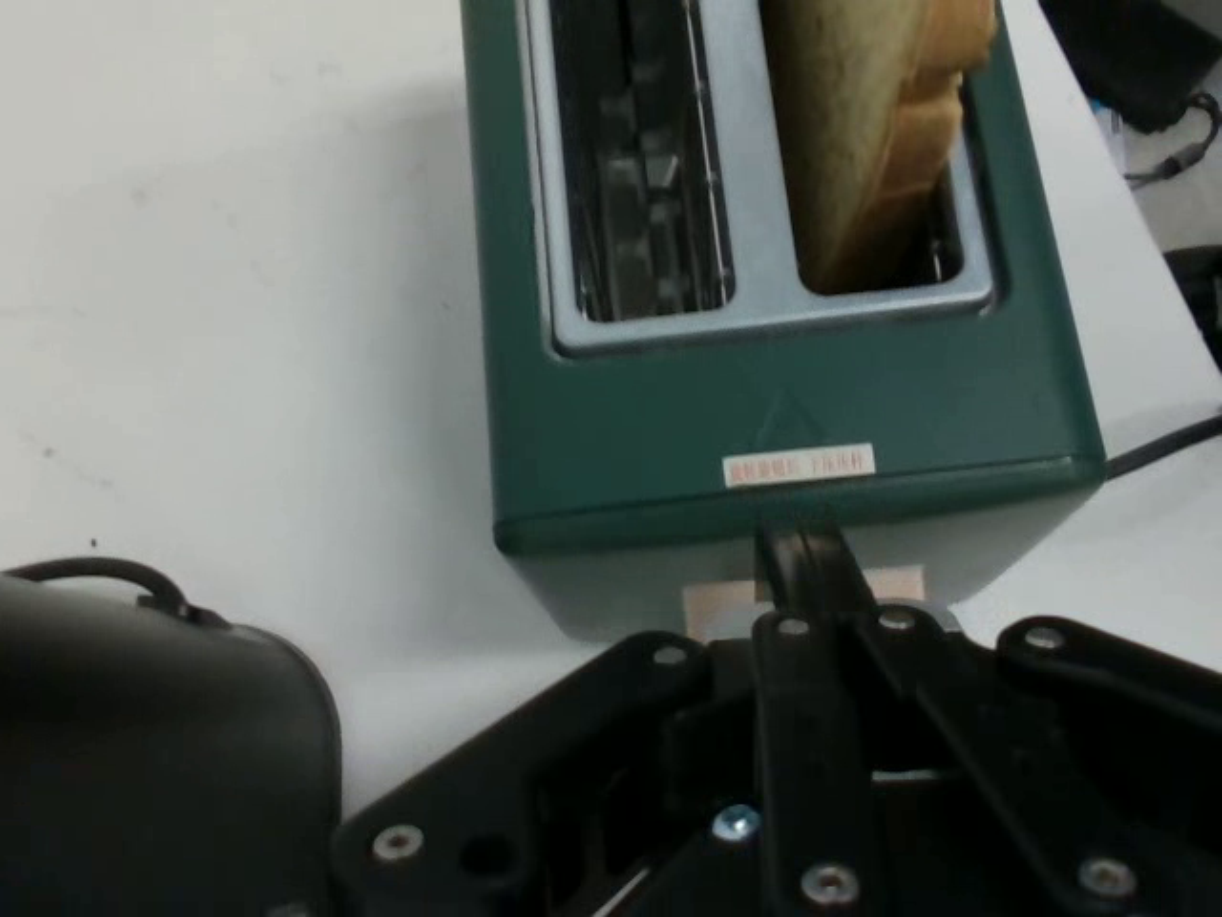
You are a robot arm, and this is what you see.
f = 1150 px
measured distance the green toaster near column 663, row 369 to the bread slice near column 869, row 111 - 2.8 inches
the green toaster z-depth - 9.4 inches
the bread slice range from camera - 9.7 inches
